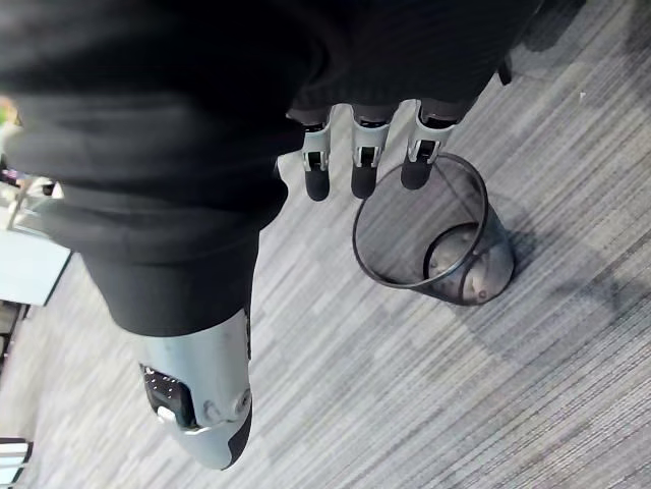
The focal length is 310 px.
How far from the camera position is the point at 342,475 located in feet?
2.356

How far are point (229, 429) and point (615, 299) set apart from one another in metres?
0.628

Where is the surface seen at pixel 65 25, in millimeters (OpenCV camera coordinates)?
(-52, -47, 62)

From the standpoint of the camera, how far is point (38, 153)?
0.077 m

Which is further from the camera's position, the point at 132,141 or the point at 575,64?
the point at 575,64

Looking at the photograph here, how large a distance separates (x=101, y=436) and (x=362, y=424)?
174.8 centimetres

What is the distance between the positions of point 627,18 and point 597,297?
22.15 inches

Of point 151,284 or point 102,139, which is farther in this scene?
point 151,284

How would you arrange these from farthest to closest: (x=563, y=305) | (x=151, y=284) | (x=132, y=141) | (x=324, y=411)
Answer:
(x=324, y=411), (x=563, y=305), (x=151, y=284), (x=132, y=141)

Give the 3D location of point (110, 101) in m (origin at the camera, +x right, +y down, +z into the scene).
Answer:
(-0.049, -0.036, 0.072)

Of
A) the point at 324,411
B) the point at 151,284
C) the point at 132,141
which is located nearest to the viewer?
the point at 132,141

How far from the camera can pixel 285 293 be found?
1.032 m

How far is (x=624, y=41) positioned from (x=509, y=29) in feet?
2.744

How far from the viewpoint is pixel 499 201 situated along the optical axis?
0.658 metres

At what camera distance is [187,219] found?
88 millimetres

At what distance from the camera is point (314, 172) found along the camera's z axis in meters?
0.148

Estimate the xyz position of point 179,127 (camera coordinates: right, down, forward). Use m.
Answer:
(-0.033, -0.031, 0.074)

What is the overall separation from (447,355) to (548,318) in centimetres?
19.5

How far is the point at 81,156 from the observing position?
0.076 metres

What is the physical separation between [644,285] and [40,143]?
2.320 ft

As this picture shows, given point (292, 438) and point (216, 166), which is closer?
point (216, 166)

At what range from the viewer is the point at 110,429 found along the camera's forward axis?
164.4 cm

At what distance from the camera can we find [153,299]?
10.5 cm
